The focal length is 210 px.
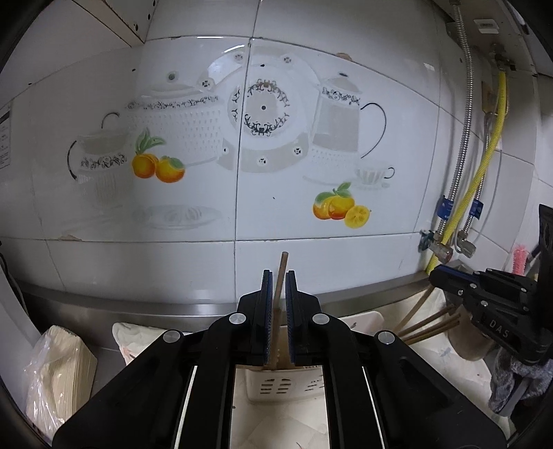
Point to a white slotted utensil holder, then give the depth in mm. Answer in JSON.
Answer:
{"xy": [277, 385], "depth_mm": 208}

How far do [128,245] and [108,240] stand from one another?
33 millimetres

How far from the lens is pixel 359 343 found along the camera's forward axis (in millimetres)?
68

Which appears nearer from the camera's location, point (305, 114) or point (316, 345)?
point (316, 345)

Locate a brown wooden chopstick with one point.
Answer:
[281,273]

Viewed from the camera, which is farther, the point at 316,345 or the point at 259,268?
the point at 259,268

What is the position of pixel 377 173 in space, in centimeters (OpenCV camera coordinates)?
(14.4, -7.2, 28.1)

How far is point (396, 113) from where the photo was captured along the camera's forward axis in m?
0.247

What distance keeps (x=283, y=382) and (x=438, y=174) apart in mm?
429

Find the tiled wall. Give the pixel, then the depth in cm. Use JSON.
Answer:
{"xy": [242, 214], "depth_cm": 25.7}

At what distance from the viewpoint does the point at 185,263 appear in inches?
10.38

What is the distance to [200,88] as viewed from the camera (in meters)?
0.182

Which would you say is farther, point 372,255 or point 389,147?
point 372,255

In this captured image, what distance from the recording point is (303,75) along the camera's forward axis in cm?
20.2

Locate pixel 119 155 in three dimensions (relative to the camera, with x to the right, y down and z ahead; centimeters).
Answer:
(-18.2, -7.7, 18.5)

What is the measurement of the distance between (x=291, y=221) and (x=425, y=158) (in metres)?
0.265

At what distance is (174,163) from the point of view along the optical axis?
0.688ft

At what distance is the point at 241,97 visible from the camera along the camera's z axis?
0.198 m

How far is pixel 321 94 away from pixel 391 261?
329 millimetres

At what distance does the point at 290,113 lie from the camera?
0.219m
